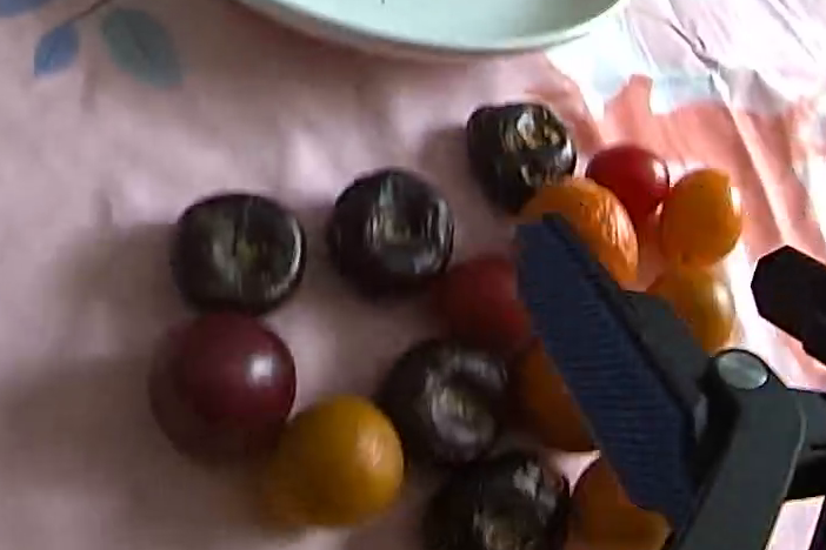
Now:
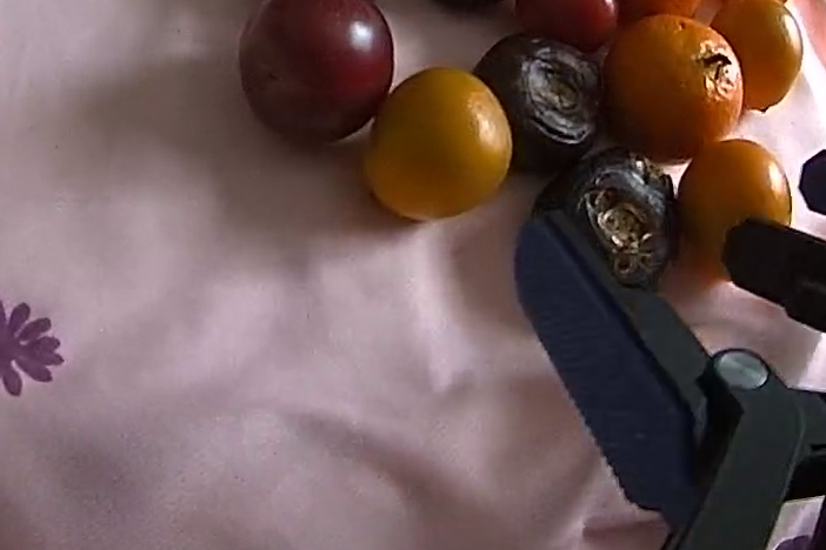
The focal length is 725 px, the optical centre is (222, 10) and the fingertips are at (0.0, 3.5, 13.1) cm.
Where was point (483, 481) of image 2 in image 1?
out of view
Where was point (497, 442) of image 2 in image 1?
out of view
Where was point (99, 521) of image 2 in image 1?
out of view
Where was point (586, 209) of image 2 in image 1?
[473, 521]
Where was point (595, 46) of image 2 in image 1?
[507, 351]
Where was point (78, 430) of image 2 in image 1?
out of view
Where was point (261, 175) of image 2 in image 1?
[165, 482]
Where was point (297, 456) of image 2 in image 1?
out of view
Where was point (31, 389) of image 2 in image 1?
out of view
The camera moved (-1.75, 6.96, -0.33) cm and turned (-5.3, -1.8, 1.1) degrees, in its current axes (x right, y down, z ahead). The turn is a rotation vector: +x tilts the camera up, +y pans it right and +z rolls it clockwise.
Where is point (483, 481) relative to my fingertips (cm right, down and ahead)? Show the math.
Same point in image 1: out of view, so can't triangulate
Estimated depth ≈ 11.7 cm
Right of the camera ≈ 5.3 cm
Down from the camera ≈ 9.5 cm
From the fingertips = (right, down, depth) - fingertips = (5.3, 9.5, 11.7) - (0.0, 3.5, 13.1) = (5.3, 6.0, -1.4) cm
Between the fingers? no
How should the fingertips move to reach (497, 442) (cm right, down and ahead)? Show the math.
Same point in image 1: out of view, so can't triangulate
Estimated depth ≈ 12.4 cm
Right of the camera ≈ 5.7 cm
Down from the camera ≈ 9.1 cm
From the fingertips = (right, down, depth) - fingertips = (5.7, 9.1, 12.4) - (0.0, 3.5, 13.1) = (5.7, 5.6, -0.7) cm
Between the fingers? no
